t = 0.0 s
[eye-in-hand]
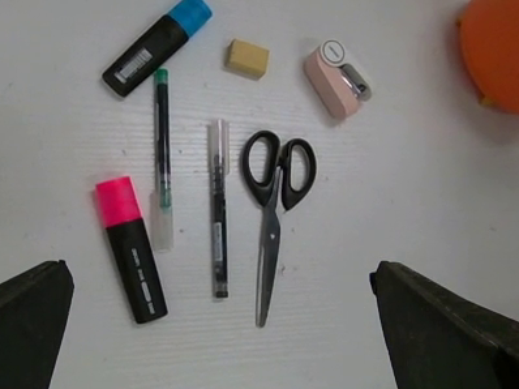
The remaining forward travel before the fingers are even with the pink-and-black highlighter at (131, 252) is 12.5 cm.
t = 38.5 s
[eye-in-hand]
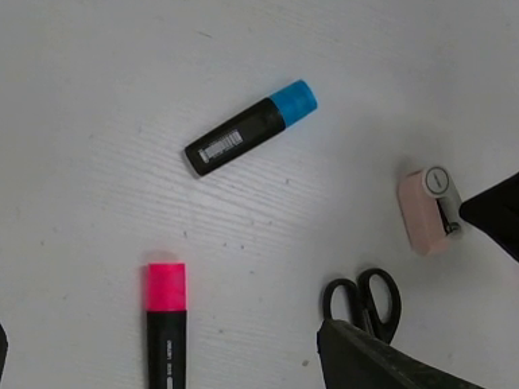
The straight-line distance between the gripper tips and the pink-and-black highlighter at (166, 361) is 20.4 cm.
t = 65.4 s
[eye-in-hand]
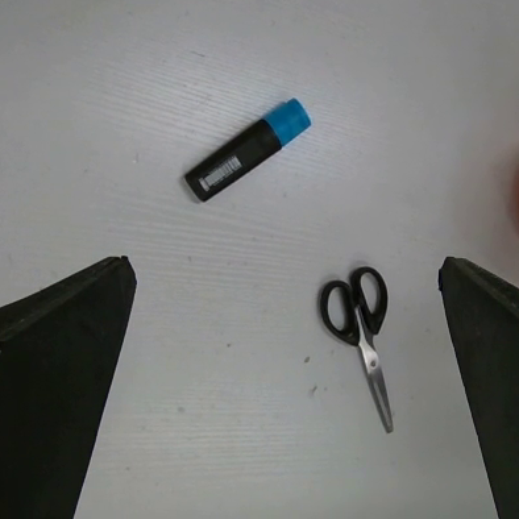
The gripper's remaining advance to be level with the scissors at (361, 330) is 11.8 cm.
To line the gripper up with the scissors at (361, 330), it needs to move 5.3 cm right.
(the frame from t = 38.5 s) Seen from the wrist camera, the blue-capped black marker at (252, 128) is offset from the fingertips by 5.7 cm right.
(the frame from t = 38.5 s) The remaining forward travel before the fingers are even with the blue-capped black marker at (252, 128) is 23.1 cm.
